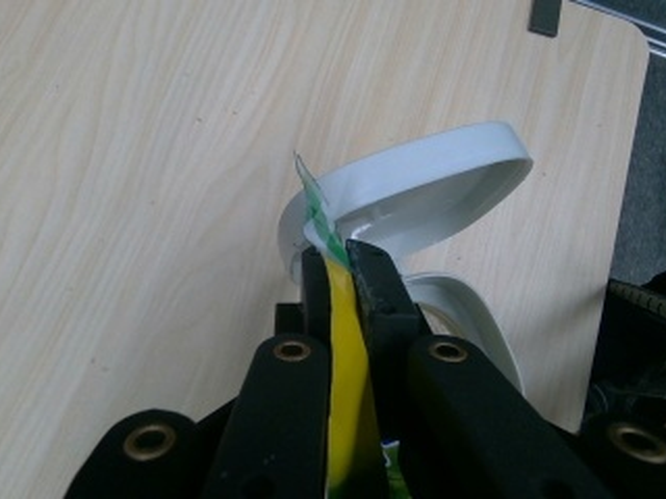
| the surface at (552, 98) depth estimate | 0.337 m. |
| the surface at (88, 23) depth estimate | 0.304 m. |
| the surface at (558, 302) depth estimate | 0.300 m. |
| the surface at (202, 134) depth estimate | 0.296 m. |
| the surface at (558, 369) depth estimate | 0.290 m. |
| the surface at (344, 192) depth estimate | 0.094 m. |
